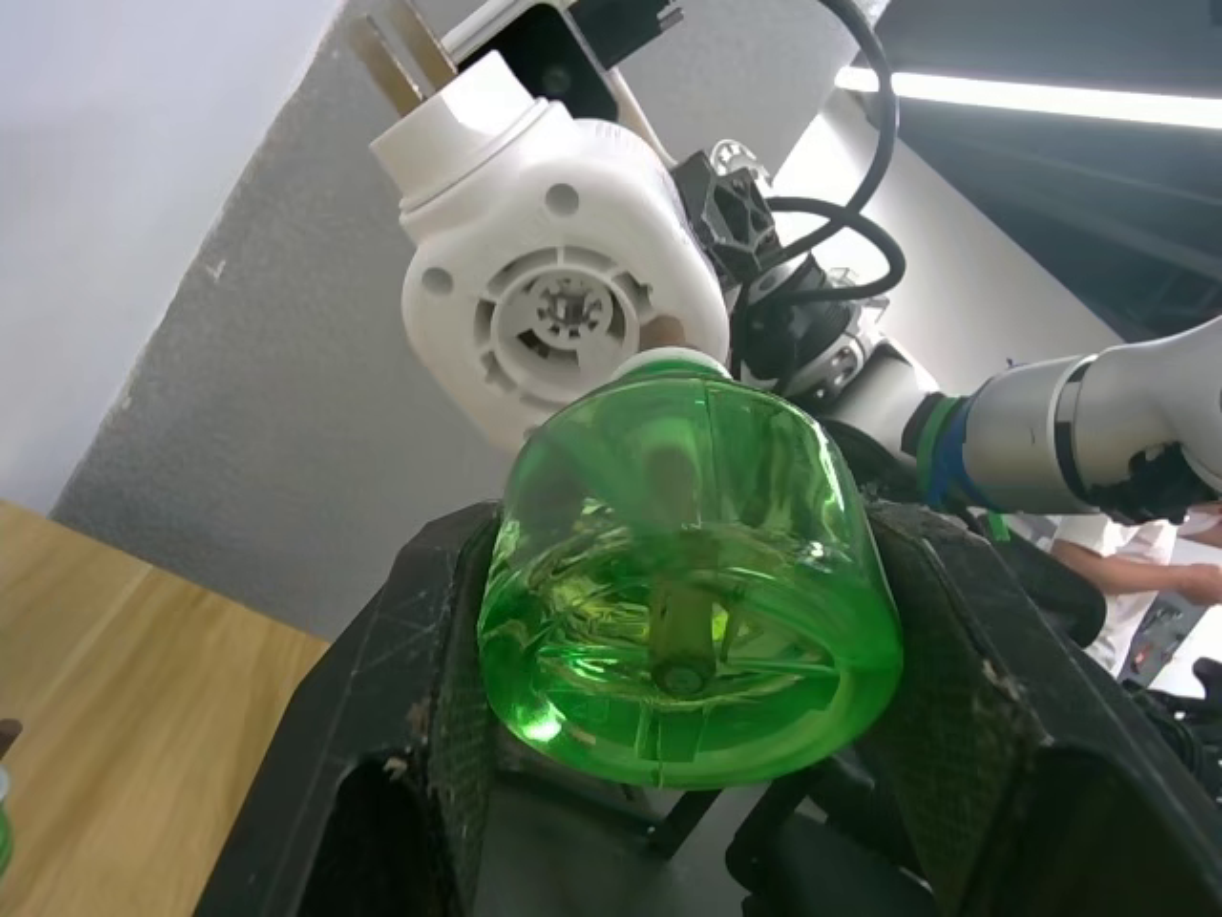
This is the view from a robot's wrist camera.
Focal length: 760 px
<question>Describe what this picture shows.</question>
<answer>A black gripper holds a small clear green bottle of liquid near a white plug-in device, with robot arms, a wooden surface and part of a person also in view.</answer>
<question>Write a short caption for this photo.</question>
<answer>A robot gripper brings a green refill bottle up to a white plug-in device.</answer>
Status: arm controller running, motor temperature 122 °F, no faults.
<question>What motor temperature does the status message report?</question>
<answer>The motor temperature is reported as 122 °F.</answer>
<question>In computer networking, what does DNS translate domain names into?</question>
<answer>IP addresses</answer>
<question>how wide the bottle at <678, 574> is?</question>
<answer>around 1.7 inches</answer>
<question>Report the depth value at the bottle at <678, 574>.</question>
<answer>around 2.8 inches</answer>
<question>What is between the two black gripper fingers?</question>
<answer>A small green bottle</answer>
